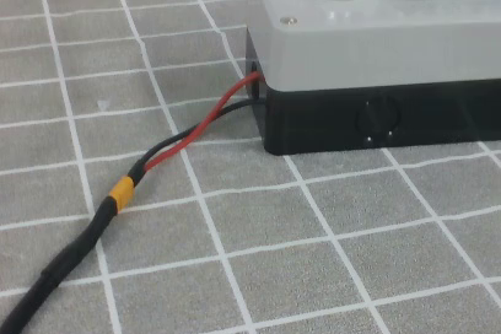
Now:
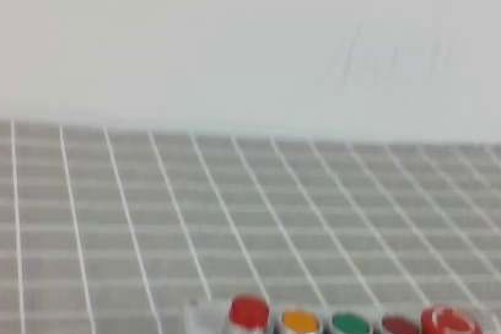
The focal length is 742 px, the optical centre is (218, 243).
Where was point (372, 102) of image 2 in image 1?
out of view
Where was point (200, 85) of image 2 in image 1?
out of view
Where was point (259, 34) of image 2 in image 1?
out of view
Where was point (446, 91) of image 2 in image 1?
out of view
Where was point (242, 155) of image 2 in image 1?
out of view
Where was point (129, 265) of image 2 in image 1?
out of view
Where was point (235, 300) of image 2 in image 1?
out of view
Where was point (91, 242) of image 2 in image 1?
out of view
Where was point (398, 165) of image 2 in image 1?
out of view
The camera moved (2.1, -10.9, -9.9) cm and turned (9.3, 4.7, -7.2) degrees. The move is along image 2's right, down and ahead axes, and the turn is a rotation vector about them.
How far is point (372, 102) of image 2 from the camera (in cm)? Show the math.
In image 1: out of view, so can't triangulate
Depth ≈ 87.4 cm
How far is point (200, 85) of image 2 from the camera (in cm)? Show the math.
In image 1: out of view, so can't triangulate
Depth ≈ 81.5 cm
